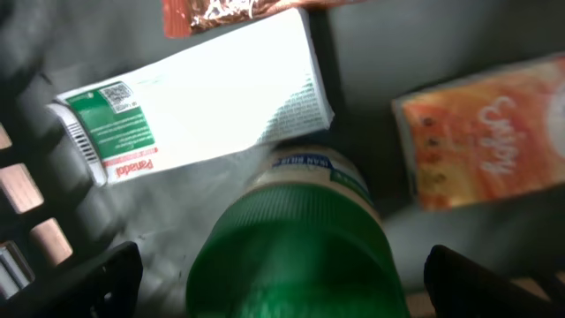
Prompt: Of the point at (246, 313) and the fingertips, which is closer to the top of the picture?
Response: the fingertips

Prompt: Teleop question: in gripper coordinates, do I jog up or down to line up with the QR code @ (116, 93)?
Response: up

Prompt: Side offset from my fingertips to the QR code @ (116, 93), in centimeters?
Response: left: 7.7

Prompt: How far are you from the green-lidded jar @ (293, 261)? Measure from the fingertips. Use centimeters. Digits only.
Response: 2.4

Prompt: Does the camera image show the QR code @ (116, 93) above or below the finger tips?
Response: above

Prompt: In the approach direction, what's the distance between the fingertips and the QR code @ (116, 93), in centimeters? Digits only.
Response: 6.1

